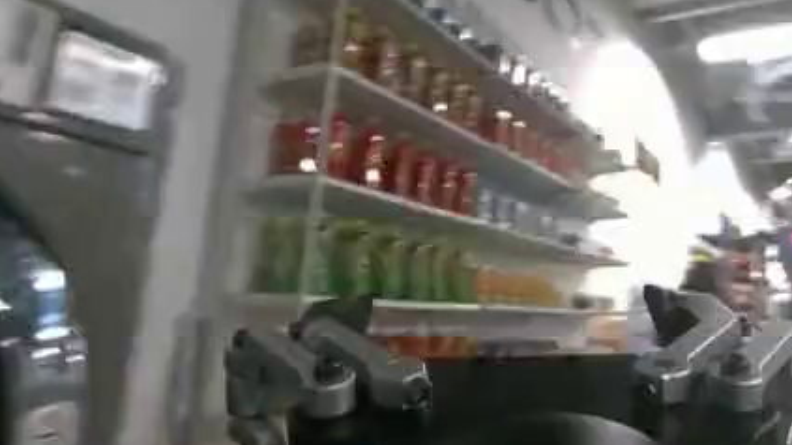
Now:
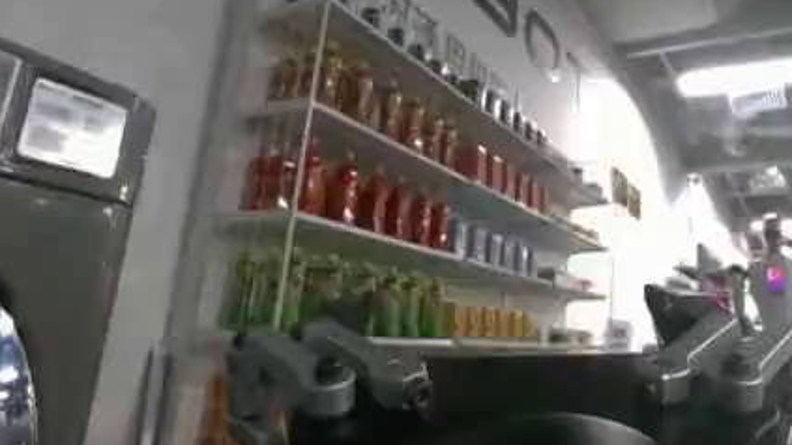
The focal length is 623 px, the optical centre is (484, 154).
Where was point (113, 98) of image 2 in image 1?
[142, 52]
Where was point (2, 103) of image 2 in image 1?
[35, 55]
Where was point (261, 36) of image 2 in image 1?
[282, 0]
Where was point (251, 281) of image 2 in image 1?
[279, 245]
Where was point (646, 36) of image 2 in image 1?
[669, 0]
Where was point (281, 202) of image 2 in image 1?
[307, 167]
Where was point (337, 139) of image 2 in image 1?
[361, 104]
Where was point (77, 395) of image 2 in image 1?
[119, 346]
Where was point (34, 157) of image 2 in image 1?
[66, 110]
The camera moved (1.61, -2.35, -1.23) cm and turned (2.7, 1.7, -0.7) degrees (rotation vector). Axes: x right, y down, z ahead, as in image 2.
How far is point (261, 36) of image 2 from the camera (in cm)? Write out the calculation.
In image 1: (282, 0)
Lens distortion: small
With the camera's turn undone = (282, 0) rotated by (-2.7, -1.7, 0.7) degrees = (265, 27)
Parallax in y = 27 - 36 = -9 px, too small to triangulate
Depth ≈ 192.0 cm
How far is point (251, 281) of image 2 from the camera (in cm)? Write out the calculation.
In image 1: (279, 245)
Lens distortion: small
With the camera's turn undone = (279, 245) rotated by (-2.7, -1.7, 0.7) degrees = (255, 274)
Parallax in y = 274 - 281 = -7 px, too small to triangulate
Depth ≈ 167.1 cm
